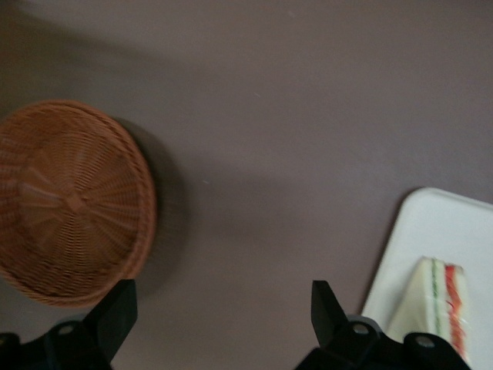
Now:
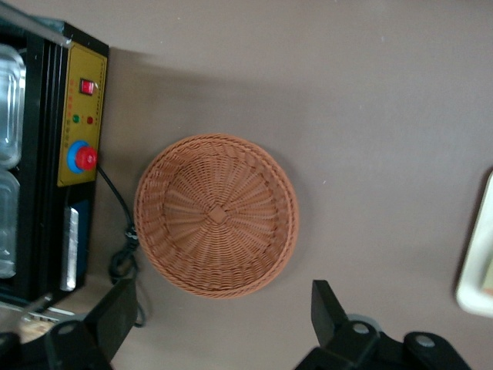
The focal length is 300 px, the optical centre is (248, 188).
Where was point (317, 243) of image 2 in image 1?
[190, 257]
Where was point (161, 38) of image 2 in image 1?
out of view
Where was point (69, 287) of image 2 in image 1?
out of view
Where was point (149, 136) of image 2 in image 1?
[17, 98]
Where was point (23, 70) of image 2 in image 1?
out of view
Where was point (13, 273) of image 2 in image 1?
out of view
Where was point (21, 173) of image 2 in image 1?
out of view
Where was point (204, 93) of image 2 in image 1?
[82, 56]
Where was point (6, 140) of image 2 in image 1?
out of view
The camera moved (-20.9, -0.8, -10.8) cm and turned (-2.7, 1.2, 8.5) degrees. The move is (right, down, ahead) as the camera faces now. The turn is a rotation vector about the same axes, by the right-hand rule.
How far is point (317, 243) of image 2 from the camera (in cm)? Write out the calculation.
Same point in image 1: (190, 257)
Lens distortion: small
Without the rotation = (190, 257) rotated by (2.7, -1.2, -8.5) degrees = (194, 251)
Disparity in x = 194 - 317 = -123 px
Pixels from centre = 194 - 248 = -54 px
Depth = (focal length * move right - pixels from centre * move ahead) / disparity = (300 * (-20.9) - (-54) * (-10.8)) / (-123) = (-6270 - 583.2) / (-123) = -6853.2 / (-123) = 55.7 cm
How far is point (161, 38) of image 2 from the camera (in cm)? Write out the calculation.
Same point in image 1: out of view, so can't triangulate
Depth by eye ~ 54.2 cm
